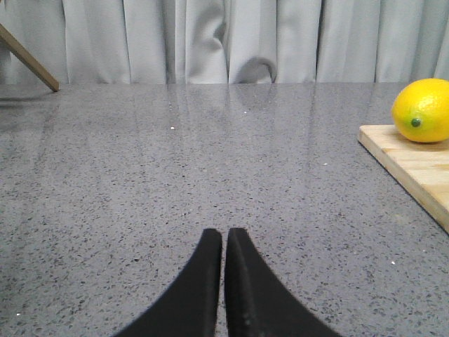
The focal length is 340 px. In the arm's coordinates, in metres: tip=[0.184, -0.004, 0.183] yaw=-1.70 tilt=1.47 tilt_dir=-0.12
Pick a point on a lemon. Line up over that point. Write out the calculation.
Lemon: pixel (419, 109)
Spot straight below the gripper: below the image
Offset right in the image ≈ 0.188 m
Offset up in the image ≈ 0.227 m
Image right, in the arm's axes = (cos(yaw), sin(yaw)) = (cos(-1.70), sin(-1.70)) = (-0.129, -0.992)
Image up, in the arm's axes = (-sin(yaw), cos(yaw)) = (0.992, -0.129)
Move = offset right * image right + offset up * image up = 0.188 * (-0.129, -0.992) + 0.227 * (0.992, -0.129) = (0.201, -0.216) m
New position = tip + move = (0.184, -0.004) + (0.201, -0.216) = (0.385, -0.220) m
Distance to move = sqrt(0.201^2 + (-0.216)^2) = 0.295 m
Lined up before moving (within 0.02 m)? 0.295 >= 0.02, so no
